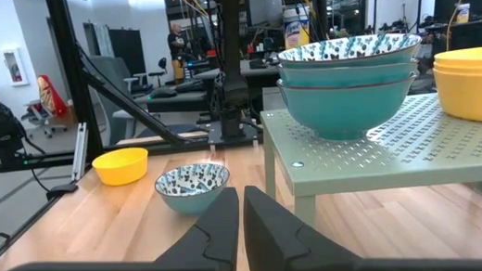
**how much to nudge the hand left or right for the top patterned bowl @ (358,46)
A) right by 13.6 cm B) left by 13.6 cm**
A

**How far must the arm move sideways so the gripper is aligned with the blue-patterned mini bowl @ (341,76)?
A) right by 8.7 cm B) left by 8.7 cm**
A

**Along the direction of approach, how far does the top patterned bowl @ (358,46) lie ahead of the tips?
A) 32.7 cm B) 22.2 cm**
B

